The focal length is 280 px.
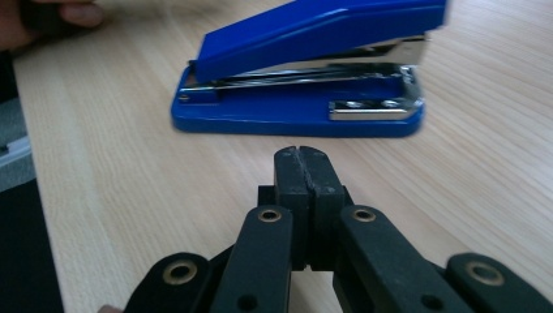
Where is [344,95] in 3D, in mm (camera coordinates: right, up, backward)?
(36, 32, -150)

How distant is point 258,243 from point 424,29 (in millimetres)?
114

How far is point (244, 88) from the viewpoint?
0.160m

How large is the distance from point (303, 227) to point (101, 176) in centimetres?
11.6

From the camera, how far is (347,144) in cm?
14.4

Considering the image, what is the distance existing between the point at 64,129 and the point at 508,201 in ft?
0.751

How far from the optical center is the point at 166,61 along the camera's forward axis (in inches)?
7.71

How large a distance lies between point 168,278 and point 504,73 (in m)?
0.205

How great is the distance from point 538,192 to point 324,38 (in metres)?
0.114

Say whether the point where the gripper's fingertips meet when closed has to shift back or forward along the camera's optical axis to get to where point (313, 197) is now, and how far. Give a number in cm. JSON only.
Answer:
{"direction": "back", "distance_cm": 3.6}

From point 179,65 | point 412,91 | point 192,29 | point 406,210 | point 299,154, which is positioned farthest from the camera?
point 192,29

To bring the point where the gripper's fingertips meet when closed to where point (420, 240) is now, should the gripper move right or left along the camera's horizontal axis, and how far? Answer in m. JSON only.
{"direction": "right", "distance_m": 0.049}

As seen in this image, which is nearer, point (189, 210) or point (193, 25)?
point (189, 210)

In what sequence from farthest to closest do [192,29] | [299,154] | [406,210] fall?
[192,29]
[406,210]
[299,154]

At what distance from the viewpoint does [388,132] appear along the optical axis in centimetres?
14.2

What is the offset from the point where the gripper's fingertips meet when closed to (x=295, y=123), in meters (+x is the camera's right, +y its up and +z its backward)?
(0.001, 0.023, -0.031)

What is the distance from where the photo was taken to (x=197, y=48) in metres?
0.202

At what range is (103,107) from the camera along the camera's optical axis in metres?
0.173

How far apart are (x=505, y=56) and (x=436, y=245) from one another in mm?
142

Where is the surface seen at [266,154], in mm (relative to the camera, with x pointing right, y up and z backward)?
(-5, 1, -143)

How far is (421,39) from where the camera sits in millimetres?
128

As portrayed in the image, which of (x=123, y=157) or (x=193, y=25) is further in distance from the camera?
(x=193, y=25)

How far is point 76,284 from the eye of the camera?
11.2 cm

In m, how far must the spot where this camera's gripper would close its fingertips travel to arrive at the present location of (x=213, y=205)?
0.044

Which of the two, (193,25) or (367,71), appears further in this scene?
(193,25)

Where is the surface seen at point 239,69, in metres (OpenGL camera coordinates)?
(-0.018, 0.043, -0.143)

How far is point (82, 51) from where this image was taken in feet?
0.694
